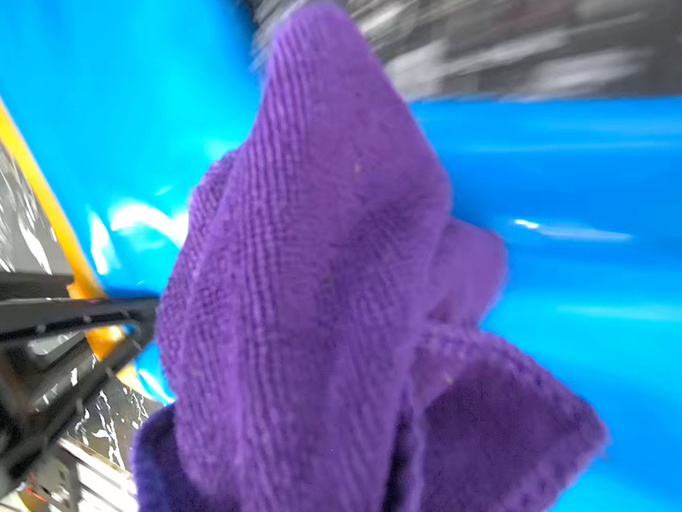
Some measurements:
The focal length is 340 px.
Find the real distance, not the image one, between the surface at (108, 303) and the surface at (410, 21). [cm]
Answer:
15.0 cm.
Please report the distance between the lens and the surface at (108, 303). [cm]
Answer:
12.1 cm.
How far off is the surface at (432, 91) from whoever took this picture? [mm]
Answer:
129 mm.
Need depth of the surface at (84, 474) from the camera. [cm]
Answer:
28.4 cm.
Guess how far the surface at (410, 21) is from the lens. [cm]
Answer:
12.6 cm.
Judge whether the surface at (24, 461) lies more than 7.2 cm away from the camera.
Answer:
Yes.
